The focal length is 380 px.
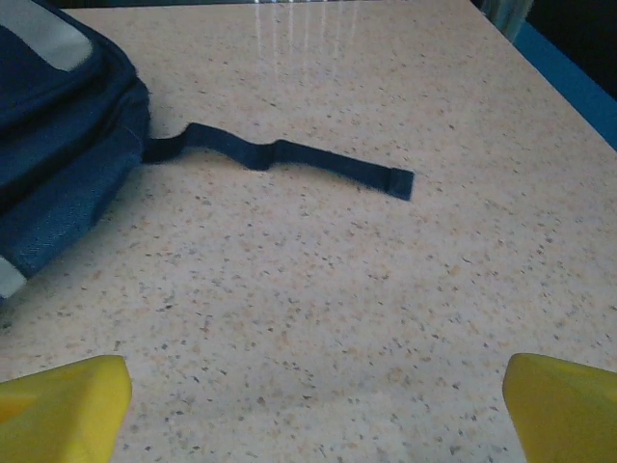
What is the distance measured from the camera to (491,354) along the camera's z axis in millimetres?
178

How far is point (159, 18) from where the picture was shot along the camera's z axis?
0.368 metres

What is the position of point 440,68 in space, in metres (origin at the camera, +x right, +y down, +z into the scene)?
(0.116, -0.149, 0.335)

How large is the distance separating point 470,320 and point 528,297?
0.037 m

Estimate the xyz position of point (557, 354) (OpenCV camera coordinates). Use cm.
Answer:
(11.9, 5.7, 18.0)

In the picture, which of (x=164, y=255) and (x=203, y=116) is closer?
(x=164, y=255)

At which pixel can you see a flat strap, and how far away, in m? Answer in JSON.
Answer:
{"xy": [289, 159], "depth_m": 0.248}

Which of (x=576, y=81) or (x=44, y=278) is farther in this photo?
(x=576, y=81)

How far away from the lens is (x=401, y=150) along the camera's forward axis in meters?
0.264

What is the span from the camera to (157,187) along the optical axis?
0.766 ft

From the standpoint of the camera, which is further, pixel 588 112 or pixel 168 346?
pixel 588 112

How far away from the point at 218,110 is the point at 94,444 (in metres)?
0.247

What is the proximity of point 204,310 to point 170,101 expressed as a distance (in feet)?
0.595

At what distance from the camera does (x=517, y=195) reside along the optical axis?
0.799ft

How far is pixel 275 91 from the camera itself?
30.2 centimetres

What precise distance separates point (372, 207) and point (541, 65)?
0.276 m

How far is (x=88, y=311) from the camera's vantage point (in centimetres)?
18.3

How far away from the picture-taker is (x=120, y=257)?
0.663ft
